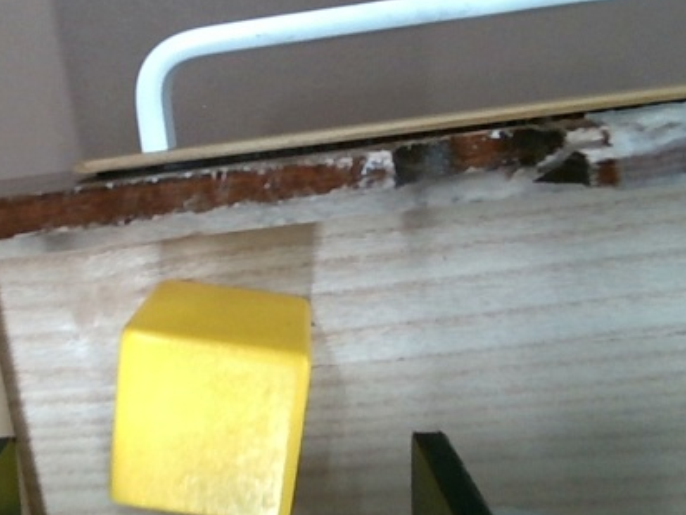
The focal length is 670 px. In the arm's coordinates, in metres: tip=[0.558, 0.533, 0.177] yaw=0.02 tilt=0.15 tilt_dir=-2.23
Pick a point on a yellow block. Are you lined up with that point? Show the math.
Yellow block: at (215, 356)
Going straight down, the gripper lands at: (220, 429)
Offset right in the picture: about -0.001 m
Offset up in the picture: about 0.019 m
Picture right, in the arm's axes = (cos(yaw), sin(yaw)) = (cos(0.02), sin(0.02)) = (1.000, 0.020)
Picture up, in the arm's axes = (-sin(yaw), cos(yaw)) = (-0.020, 1.000)
Move = offset right * picture right + offset up * picture up = -0.001 * (1.000, 0.020) + 0.019 * (-0.020, 1.000) = (-0.001, 0.019) m
Target = tip + move = (0.558, 0.533) + (-0.001, 0.019) = (0.557, 0.552) m
Distance to move = sqrt((-0.001)^2 + 0.019^2) = 0.019 m
Lined up (within 0.02 m)? 0.019 < 0.02, so yes
